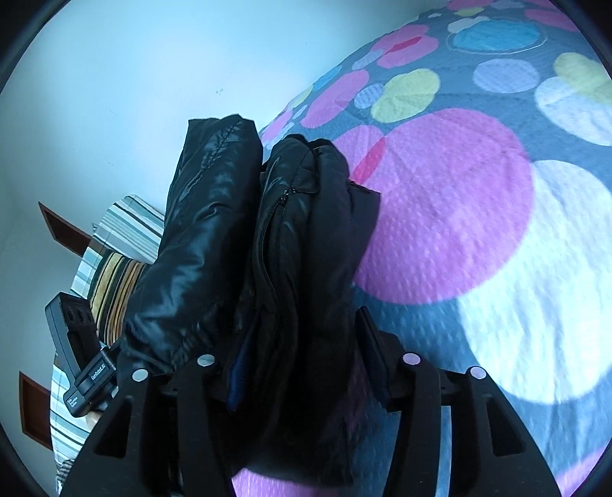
Find out if the jacket at (230, 237) is farther than 0.09m from the camera
(Y/N)
Answer: Y
Point to a striped pillow.
Answer: (115, 268)
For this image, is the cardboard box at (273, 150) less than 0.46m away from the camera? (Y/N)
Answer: I don't see a cardboard box.
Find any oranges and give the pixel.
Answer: I can't spot any oranges.
